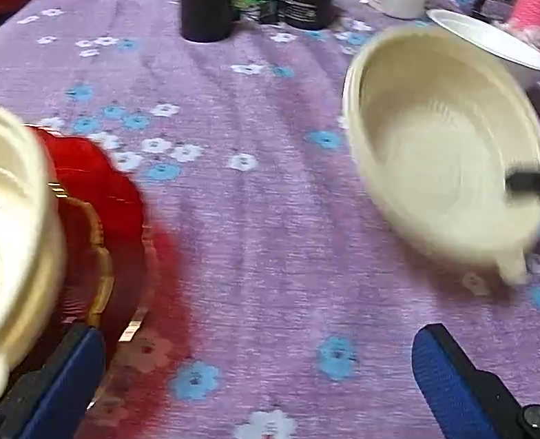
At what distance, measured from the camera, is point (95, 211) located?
21.1 centimetres

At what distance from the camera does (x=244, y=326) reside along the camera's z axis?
0.697 ft

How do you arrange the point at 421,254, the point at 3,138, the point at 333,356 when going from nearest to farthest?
the point at 3,138, the point at 333,356, the point at 421,254

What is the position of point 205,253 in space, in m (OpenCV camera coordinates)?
(-0.036, 0.020, 0.238)

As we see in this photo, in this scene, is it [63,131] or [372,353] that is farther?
[63,131]

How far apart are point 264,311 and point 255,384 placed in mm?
41

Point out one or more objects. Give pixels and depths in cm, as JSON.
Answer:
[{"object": "white bowl", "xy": [496, 40], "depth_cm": 42.5}, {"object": "purple flowered tablecloth", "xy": [262, 243], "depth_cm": 24.8}, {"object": "red plate", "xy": [117, 202], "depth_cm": 20.6}]

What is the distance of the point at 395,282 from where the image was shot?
23.9 centimetres

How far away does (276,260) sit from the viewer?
24.2cm

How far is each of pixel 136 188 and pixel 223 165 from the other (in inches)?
3.75

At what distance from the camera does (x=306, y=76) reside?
371mm

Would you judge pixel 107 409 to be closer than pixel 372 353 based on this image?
Yes

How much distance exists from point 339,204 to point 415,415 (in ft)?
0.47

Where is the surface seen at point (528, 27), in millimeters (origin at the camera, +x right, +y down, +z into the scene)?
(361, -262, 464)

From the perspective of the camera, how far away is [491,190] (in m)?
0.25

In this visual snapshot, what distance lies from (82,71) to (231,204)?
0.713ft

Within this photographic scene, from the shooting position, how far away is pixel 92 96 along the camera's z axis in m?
0.33

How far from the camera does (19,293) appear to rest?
12.0 cm
